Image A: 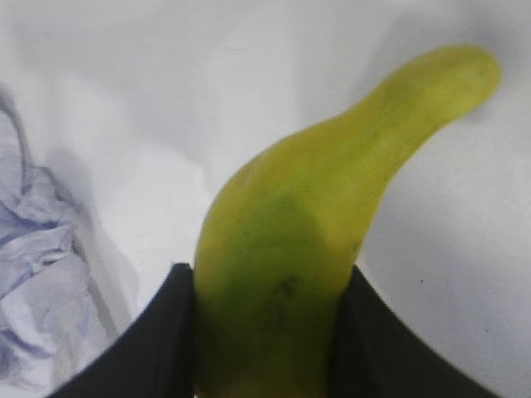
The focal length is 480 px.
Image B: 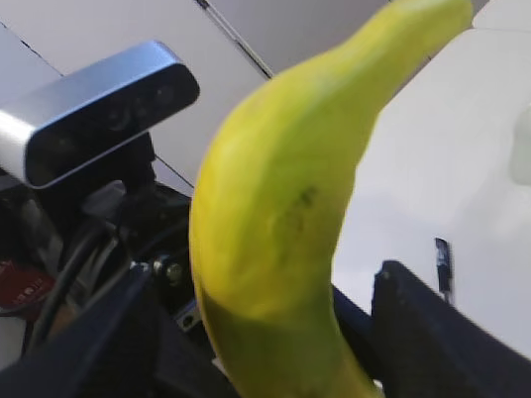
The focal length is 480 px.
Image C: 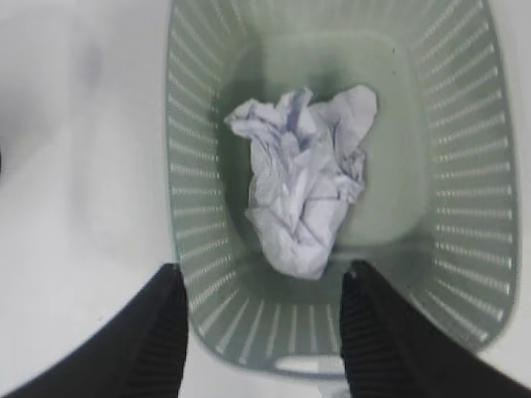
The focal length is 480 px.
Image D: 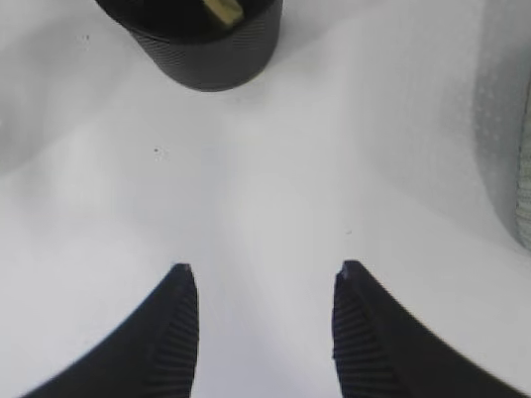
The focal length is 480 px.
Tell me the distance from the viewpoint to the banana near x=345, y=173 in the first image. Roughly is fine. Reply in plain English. 0.09 m, roughly.
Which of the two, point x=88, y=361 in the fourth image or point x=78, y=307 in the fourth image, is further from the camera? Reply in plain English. My answer is point x=78, y=307 in the fourth image.
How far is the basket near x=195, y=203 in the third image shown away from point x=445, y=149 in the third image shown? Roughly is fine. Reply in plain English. I get 0.15 m.
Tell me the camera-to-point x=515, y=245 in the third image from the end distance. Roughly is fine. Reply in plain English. Looks like 0.48 m.
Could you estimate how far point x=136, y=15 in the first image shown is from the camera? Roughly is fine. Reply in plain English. It's 0.16 m away.
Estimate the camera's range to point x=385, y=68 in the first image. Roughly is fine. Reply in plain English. I'd say 0.15 m.
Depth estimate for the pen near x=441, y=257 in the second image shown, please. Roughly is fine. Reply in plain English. The camera is 0.52 m from the pen near x=441, y=257 in the second image shown.
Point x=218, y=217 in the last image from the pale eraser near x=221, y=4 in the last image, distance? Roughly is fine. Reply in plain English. 0.12 m or so.
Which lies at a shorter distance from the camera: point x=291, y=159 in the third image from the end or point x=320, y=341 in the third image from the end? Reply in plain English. Point x=291, y=159 in the third image from the end is in front.
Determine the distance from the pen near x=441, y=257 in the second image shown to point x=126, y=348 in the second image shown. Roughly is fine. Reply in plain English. My estimate is 0.48 m.
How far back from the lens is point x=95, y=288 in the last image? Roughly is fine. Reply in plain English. Somewhere near 0.28 m.
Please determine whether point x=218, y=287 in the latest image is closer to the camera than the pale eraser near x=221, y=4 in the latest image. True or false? False.
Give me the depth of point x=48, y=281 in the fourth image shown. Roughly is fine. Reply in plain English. Depth: 0.28 m.
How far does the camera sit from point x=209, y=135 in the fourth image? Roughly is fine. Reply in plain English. It's roughly 0.28 m from the lens.
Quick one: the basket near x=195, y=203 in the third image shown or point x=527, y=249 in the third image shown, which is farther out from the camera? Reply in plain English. It would be point x=527, y=249 in the third image shown.
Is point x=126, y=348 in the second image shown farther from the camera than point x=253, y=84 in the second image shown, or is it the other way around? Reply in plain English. Point x=253, y=84 in the second image shown is the more distant one.
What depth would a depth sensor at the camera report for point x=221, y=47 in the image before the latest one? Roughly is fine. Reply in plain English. 0.29 m, roughly.
